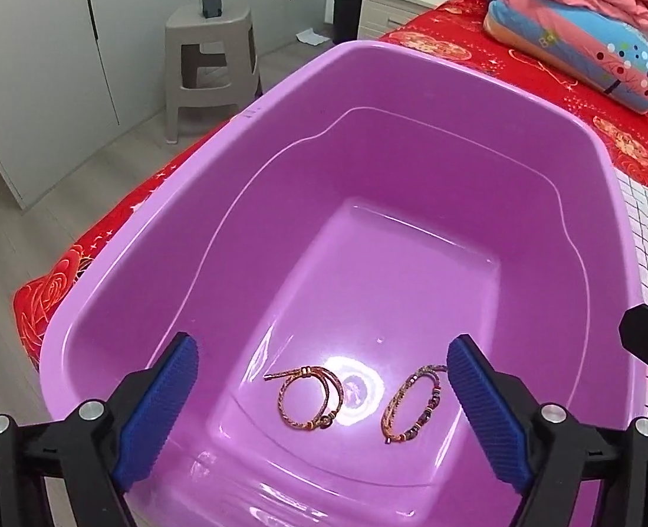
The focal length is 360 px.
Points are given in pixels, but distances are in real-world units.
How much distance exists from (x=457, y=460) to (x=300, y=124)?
0.963ft

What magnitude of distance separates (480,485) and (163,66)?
162.7 centimetres

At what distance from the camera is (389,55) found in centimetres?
28.1

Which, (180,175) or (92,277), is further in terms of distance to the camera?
(180,175)

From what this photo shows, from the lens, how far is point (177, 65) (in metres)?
1.052

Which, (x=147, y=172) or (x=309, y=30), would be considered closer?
(x=147, y=172)

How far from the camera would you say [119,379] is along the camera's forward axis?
147 mm

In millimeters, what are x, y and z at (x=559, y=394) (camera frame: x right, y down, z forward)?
(141, 81, 173)

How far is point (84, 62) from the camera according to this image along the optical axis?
92.9cm

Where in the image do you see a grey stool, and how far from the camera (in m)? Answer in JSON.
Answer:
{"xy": [211, 64], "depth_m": 1.188}

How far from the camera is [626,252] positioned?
0.521 feet

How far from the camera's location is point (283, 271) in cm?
32.9

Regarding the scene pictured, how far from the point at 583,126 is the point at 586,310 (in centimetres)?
16.6

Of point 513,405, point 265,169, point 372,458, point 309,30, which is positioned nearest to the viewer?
point 513,405

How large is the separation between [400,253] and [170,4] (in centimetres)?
140.6

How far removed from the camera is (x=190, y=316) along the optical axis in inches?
8.09

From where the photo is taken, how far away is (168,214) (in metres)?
0.158

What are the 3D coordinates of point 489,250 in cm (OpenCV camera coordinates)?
(18.5, -1.3, 37.7)

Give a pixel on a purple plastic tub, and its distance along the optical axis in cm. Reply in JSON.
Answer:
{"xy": [612, 225], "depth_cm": 17.9}

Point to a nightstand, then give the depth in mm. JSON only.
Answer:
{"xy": [397, 2], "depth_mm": 1353}
